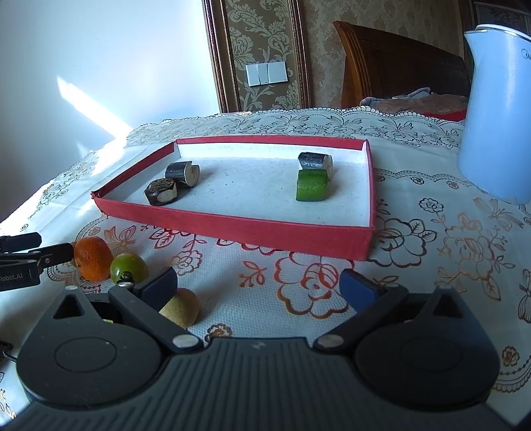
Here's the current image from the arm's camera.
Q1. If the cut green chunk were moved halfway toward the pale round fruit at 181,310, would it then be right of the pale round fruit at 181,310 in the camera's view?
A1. Yes.

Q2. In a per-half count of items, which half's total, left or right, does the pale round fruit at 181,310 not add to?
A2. Right.

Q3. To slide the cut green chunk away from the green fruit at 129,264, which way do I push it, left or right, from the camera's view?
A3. Right.

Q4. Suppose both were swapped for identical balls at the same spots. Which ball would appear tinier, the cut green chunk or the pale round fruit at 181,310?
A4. The cut green chunk.

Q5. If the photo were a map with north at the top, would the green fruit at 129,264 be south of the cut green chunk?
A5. Yes.

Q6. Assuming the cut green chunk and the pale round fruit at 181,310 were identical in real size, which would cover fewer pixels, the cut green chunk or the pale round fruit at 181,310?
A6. The cut green chunk.

